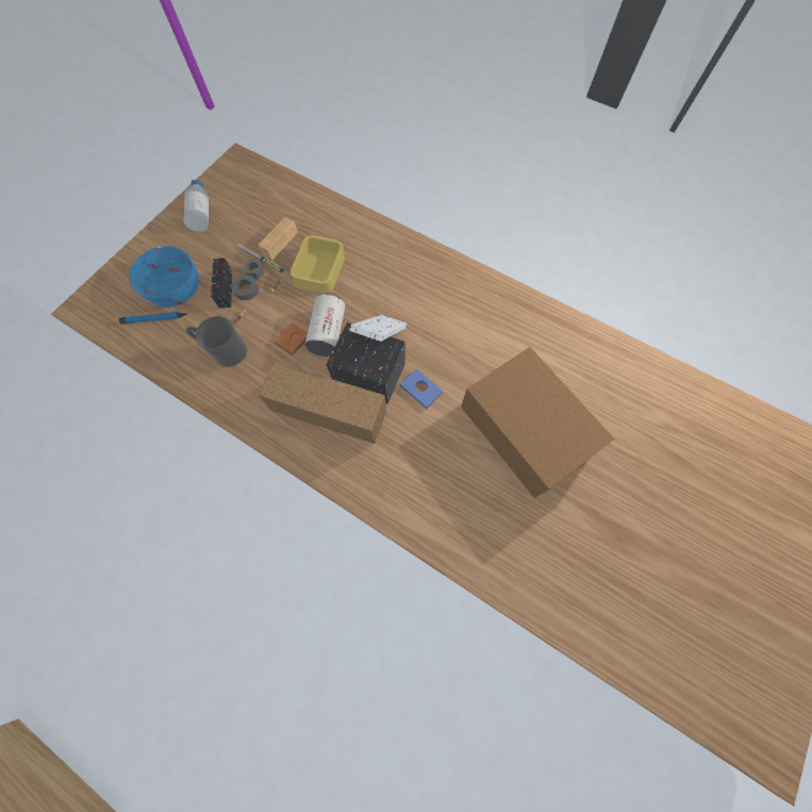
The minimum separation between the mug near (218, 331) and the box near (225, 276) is 7.9 cm.
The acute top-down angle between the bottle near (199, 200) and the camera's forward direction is 8 deg.
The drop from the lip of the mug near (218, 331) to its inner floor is 7.5 cm.
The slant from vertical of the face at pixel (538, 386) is 90 deg.
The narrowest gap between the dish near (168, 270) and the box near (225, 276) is 4.4 cm.
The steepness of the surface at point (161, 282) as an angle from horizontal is 0 deg.
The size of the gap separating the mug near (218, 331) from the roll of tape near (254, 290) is 9.8 cm.
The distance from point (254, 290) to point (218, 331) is 13.2 cm.
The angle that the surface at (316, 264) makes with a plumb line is 90 deg.
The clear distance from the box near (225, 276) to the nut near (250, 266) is 3.3 cm.
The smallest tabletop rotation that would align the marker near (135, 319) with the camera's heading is 84 deg.
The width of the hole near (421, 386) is 2.5 cm.
